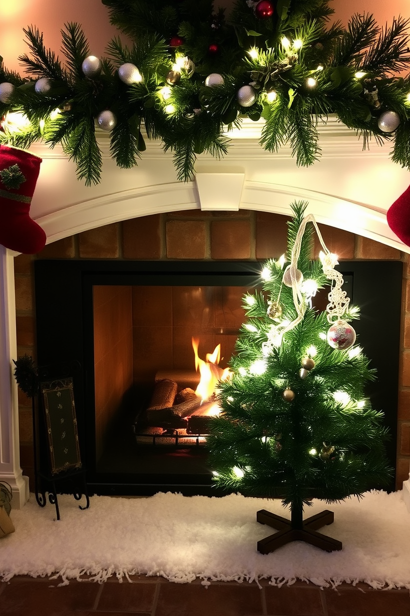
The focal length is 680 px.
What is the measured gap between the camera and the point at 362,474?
7.48 feet

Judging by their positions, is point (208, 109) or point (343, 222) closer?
point (208, 109)

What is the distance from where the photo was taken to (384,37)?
2.10m

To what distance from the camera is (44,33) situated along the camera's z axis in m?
2.47

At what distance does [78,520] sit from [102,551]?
0.81ft

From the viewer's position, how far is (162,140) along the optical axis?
2.15 meters

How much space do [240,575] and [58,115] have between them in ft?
5.15

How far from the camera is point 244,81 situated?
201cm

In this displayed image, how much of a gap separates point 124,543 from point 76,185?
1.28m

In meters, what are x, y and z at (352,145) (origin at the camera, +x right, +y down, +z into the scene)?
(0.51, -0.56, 2.36)

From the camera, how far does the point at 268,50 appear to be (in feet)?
6.65

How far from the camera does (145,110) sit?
2.11m

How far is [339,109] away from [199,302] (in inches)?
40.5

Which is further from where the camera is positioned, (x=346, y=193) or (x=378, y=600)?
(x=346, y=193)

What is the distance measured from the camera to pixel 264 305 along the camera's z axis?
238 cm

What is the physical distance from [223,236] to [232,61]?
646 mm

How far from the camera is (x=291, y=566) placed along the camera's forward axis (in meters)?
2.21

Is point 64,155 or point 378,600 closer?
point 378,600

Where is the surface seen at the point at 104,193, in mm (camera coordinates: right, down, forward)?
(-367, -416, 2484)

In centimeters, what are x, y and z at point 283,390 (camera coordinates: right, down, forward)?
(26, 27, 223)

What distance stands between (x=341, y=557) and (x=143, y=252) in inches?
51.2
